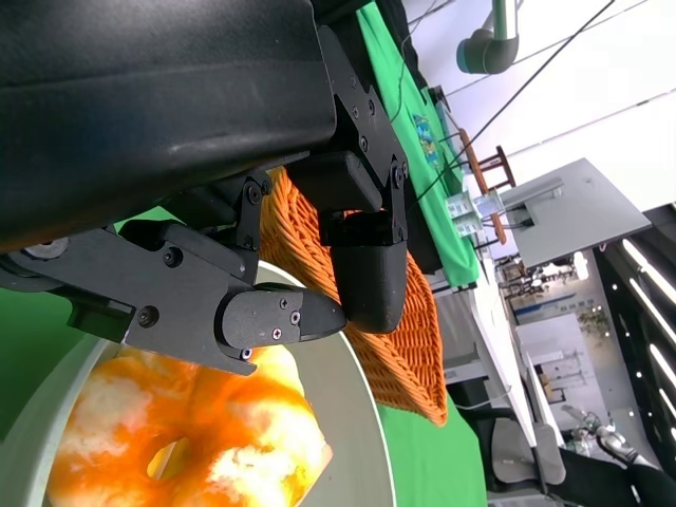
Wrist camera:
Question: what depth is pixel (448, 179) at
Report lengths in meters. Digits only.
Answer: 1.105

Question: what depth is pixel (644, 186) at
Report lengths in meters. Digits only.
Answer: 2.115

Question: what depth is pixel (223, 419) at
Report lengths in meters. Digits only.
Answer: 0.161

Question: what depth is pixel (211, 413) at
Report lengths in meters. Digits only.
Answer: 0.163

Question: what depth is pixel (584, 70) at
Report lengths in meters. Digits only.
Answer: 1.775

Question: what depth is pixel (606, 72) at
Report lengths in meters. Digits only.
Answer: 1.769

